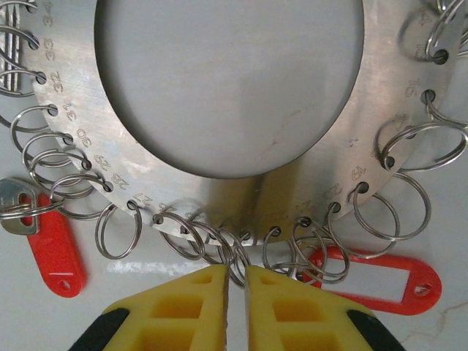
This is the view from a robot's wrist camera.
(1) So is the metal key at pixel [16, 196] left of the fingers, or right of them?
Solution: Left
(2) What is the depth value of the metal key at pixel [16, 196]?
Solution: About 123 mm
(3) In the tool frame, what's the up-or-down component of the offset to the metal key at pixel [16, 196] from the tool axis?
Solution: Up 9 mm
